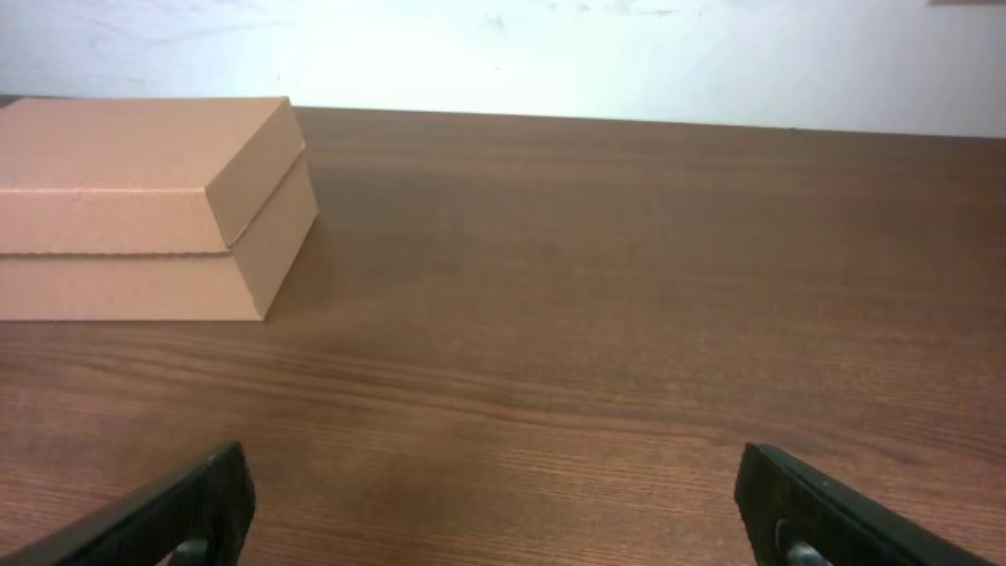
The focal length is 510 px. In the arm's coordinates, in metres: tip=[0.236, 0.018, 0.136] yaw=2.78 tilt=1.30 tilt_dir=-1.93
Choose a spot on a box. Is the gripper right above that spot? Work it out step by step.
Box: pixel (159, 209)
Where the gripper would land: below the image
Gap right in the image ~ -0.188 m
Gap up in the image ~ 0.186 m
Image right, in the arm's axes = (cos(yaw), sin(yaw)) = (cos(2.78), sin(2.78)) = (-0.935, 0.354)
Image up, in the arm's axes = (-sin(yaw), cos(yaw)) = (-0.354, -0.935)
Move = gap right * image right + gap up * image up = -0.188 * (-0.935, 0.354) + 0.186 * (-0.354, -0.935) = (0.110, -0.240) m
Goal = tip + move = (0.236, 0.018) + (0.110, -0.240) = (0.346, -0.222) m
Length of the move = sqrt(0.110**2 + (-0.240)**2) = 0.264 m
Lined up (within 0.02 m)? 0.264 >= 0.02, so no
